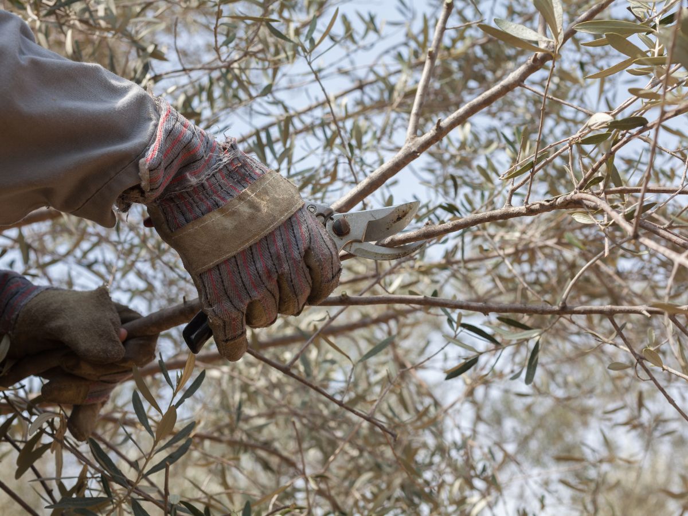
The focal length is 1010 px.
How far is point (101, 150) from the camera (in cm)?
72.2
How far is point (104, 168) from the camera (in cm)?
72.9
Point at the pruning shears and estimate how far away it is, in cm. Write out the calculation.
Location: (347, 240)
Edges: (182, 333), (419, 203)
Apparent span = √((419 − 182)² + (333 − 203)²) = 270 px
Physical span ≈ 21.0 cm
Distance from the camera = focal length × physical span ÷ apparent span = 1010 × 21.0 ÷ 270 = 78.6 cm
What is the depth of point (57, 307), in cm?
82.5
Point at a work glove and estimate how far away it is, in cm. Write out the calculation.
Location: (234, 230)
Edges: (157, 98), (296, 313)
Apparent span = √((296 − 157)² + (313 − 98)²) = 256 px
Physical span ≈ 19.1 cm
Distance from the camera = focal length × physical span ÷ apparent span = 1010 × 19.1 ÷ 256 = 75.4 cm
